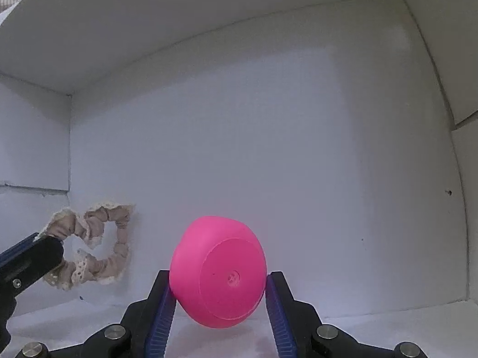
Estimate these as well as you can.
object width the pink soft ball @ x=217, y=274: 4.0 centimetres.
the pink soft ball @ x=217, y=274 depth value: 10.6 centimetres.
